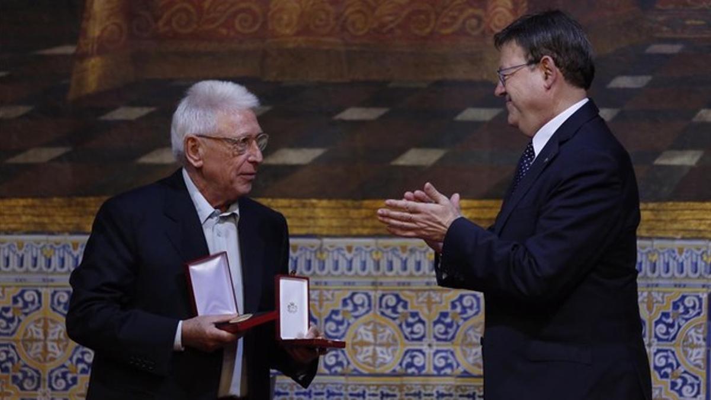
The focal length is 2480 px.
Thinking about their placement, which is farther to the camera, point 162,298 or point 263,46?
point 263,46

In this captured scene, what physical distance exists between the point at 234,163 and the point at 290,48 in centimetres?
374

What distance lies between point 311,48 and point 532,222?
15.4ft

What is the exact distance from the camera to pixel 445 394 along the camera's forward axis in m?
11.2

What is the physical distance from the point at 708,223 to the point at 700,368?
645mm

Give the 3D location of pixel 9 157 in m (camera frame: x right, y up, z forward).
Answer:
(-1.62, 0.20, 11.59)

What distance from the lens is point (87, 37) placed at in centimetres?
1171

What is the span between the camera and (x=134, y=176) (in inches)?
450

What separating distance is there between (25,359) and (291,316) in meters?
3.92

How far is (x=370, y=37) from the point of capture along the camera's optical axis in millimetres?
11530

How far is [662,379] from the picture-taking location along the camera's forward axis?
36.2 ft

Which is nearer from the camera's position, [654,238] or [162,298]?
[162,298]

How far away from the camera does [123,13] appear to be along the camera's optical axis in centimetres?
1170

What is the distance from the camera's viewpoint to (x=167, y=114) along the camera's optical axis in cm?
1153

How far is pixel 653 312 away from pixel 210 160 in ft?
12.0

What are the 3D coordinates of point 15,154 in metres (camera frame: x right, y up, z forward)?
(-1.59, 0.21, 11.60)

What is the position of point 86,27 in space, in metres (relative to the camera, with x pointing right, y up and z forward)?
(-1.27, 0.81, 11.73)

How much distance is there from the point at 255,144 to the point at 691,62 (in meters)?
3.76

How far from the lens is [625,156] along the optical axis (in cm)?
706

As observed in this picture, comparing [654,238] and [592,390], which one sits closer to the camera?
[592,390]

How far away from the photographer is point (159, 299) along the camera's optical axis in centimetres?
771
